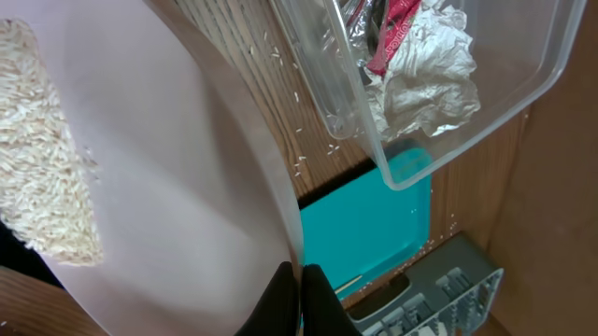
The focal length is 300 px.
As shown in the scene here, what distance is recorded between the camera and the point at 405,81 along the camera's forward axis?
28.6 centimetres

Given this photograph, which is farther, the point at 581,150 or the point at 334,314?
the point at 581,150

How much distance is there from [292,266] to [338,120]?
0.24 meters

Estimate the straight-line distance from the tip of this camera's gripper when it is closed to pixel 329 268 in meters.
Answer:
0.44

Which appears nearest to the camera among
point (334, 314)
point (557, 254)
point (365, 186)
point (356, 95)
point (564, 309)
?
point (334, 314)

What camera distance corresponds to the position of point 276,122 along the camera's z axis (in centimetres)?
29.3

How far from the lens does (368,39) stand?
0.22 metres

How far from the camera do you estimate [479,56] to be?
0.32 m

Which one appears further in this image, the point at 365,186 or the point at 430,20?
the point at 365,186

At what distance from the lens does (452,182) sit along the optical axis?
0.52 meters

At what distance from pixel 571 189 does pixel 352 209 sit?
38.0cm

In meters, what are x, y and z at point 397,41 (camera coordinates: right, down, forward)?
(0.079, -0.103, 0.244)

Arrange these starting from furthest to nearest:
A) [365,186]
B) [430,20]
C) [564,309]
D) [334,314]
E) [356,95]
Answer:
1. [564,309]
2. [365,186]
3. [430,20]
4. [356,95]
5. [334,314]

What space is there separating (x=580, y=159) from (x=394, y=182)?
40.1 cm

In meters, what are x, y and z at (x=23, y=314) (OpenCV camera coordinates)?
(-0.277, 0.146, 0.302)

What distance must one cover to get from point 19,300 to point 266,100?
12.01 inches

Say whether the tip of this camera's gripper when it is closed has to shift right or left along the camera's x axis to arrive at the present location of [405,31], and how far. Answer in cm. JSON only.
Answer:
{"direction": "right", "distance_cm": 8.4}

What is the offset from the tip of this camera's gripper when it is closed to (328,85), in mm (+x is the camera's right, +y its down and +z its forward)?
(27, -111, 187)

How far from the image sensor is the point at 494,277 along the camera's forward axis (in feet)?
2.14

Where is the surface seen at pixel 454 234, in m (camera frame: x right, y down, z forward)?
(0.345, 0.148, 0.675)

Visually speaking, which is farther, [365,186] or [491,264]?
[491,264]

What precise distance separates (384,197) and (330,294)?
0.40 metres

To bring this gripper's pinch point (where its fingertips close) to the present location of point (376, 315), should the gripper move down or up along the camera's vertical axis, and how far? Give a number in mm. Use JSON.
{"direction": "down", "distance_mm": 280}

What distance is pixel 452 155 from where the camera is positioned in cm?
26.5

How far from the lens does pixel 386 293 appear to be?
26.06 inches

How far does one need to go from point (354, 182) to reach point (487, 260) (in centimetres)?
43.6

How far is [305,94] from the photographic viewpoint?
11.37 inches
